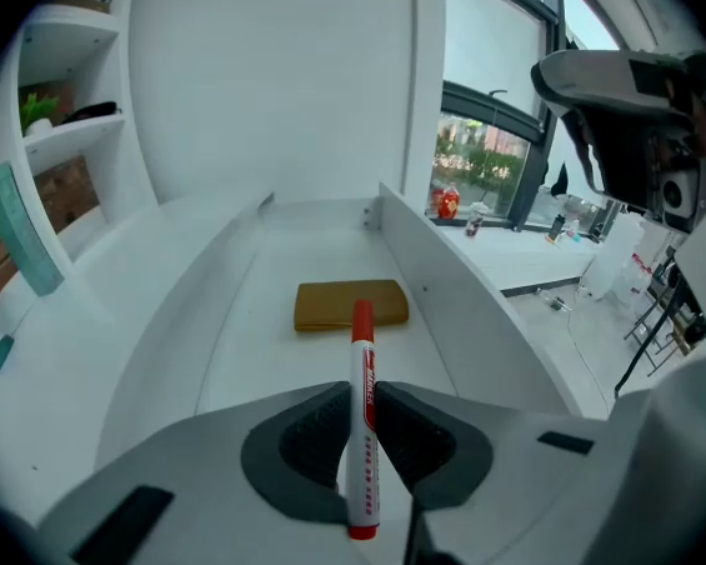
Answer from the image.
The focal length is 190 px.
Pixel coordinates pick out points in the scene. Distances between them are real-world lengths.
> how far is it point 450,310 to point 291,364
18.4 cm
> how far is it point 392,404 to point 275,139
62.3 cm
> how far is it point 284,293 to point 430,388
23.9 cm
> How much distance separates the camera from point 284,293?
28.4 cm
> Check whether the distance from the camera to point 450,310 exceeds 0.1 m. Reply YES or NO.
YES
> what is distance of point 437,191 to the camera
96.8 cm
